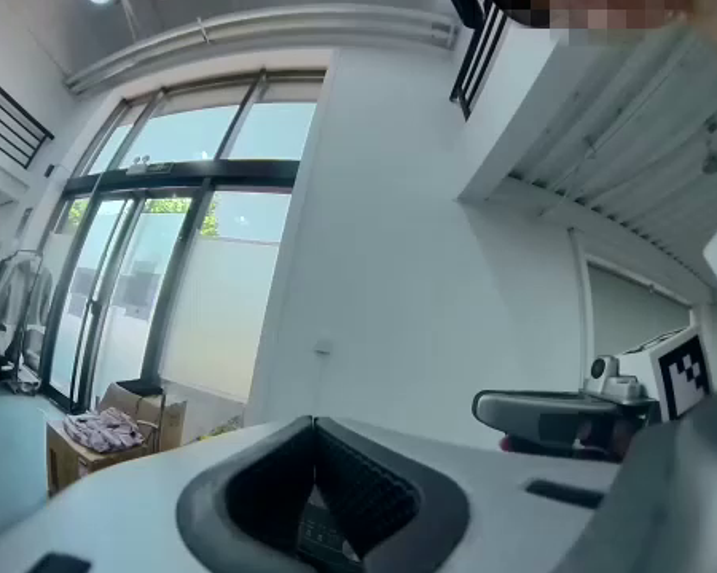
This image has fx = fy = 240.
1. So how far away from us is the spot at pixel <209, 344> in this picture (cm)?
152.5 centimeters.
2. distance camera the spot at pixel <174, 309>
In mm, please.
1565 millimeters.
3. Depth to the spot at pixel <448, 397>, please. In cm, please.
130.9 centimeters.
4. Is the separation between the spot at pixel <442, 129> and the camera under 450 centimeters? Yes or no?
Yes.
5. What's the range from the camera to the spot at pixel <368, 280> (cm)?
144.6 centimeters.
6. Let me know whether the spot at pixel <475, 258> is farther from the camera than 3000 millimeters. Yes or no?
No.
